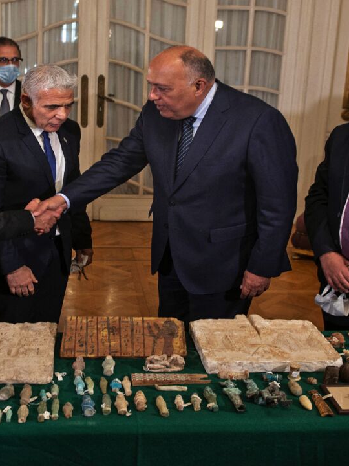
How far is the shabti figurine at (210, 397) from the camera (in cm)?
183.0
